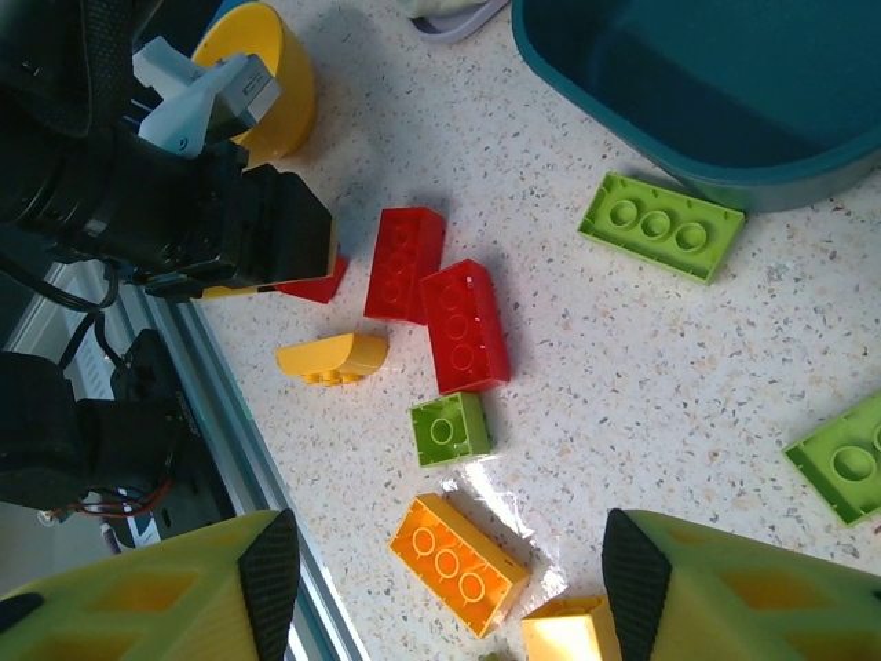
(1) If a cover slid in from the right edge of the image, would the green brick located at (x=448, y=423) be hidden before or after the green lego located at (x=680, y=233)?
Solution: after
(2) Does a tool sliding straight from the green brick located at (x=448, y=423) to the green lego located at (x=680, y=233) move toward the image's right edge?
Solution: yes
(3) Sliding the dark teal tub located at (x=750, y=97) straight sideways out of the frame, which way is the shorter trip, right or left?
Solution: right
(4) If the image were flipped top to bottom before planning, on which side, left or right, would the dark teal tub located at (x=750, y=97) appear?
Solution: right
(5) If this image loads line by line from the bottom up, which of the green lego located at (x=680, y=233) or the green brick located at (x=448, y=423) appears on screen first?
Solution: the green brick
